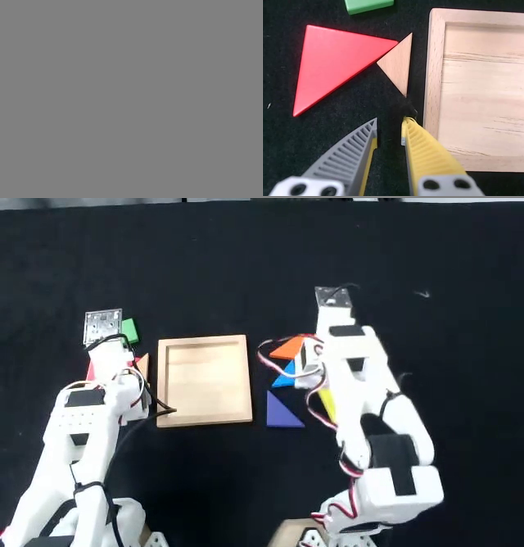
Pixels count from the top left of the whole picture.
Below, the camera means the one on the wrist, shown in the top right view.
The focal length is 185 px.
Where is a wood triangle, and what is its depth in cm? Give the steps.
Position in the image: (397, 65)
Edges: (376, 61), (409, 64)
Size in pixels = sqrt((409 - 376)^2 + (64 - 61)^2) = 33 px
Physical size ≈ 2.4 cm
Distance from the camera = focal length * physical size / size in pixels = 185 * 2.4 / 33 = 13.5 cm
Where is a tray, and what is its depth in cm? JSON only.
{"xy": [434, 73], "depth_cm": 14.1}
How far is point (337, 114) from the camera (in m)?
0.143
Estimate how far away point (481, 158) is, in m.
0.144
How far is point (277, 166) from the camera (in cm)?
14.4
